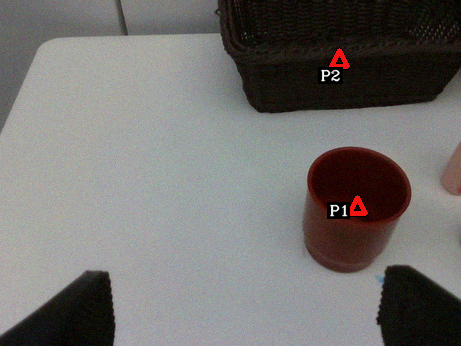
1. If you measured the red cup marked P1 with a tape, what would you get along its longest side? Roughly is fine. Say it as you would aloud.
Twelve centimetres.
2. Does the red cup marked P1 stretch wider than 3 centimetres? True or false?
True.
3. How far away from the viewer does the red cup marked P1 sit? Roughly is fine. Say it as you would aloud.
Forty-four centimetres.
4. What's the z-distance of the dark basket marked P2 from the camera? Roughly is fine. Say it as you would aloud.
Forty-eight centimetres.
